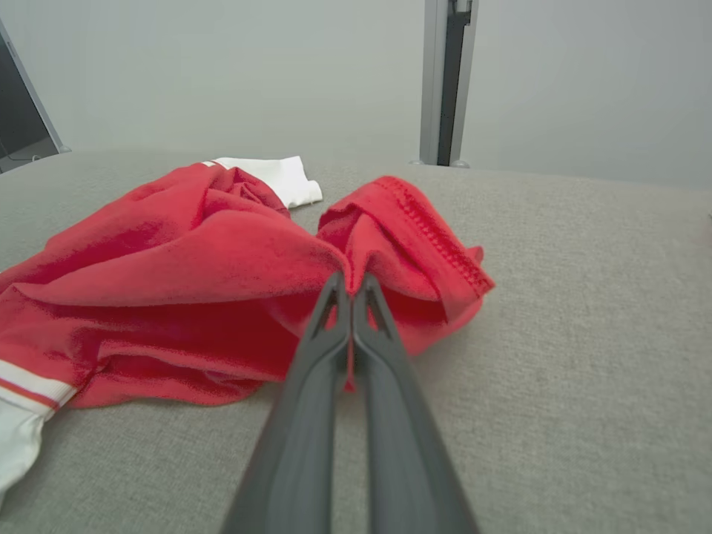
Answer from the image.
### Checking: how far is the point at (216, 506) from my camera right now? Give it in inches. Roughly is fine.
6

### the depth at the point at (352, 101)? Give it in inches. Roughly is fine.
27

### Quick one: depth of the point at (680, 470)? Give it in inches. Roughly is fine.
6

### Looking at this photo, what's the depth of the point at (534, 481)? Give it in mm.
146

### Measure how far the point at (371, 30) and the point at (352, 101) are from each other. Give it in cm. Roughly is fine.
12

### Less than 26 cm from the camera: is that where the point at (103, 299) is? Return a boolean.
true

